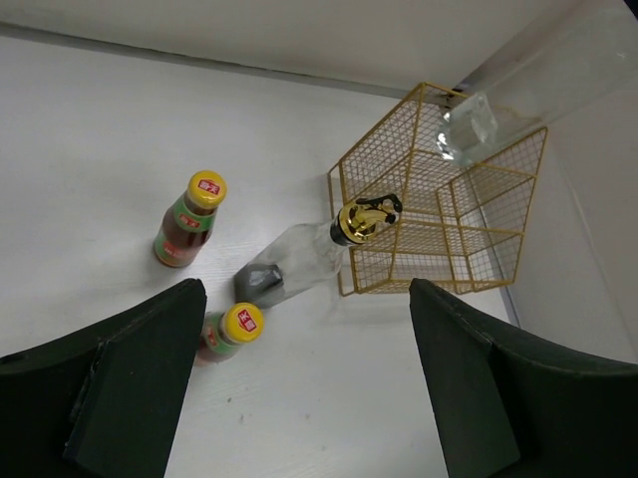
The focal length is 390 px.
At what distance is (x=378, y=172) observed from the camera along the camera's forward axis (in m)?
0.710

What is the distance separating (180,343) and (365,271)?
520 mm

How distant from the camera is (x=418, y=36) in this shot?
70.1 centimetres

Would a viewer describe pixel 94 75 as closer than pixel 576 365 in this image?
No

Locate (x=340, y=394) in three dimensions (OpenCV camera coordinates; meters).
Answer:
(0.026, 0.211, 0.546)

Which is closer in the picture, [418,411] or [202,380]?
[202,380]

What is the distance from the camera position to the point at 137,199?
0.496m

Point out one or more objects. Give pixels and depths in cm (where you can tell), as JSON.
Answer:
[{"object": "gold wire rack", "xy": [440, 199]}, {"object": "gold stopper", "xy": [363, 218], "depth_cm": 31.6}]

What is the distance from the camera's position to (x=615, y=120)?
0.686 m

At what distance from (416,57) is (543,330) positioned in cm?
61.6

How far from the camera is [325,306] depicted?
57.9 centimetres

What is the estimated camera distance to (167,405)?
4.44 inches

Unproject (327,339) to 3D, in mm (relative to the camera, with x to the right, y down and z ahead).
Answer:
(8, 137, 563)

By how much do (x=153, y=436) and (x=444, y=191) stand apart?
0.764m

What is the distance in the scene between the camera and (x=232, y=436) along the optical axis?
1.519ft

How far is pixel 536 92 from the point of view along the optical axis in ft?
1.129

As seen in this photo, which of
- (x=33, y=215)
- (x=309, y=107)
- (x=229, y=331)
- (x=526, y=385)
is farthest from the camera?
(x=309, y=107)

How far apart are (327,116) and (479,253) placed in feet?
1.339
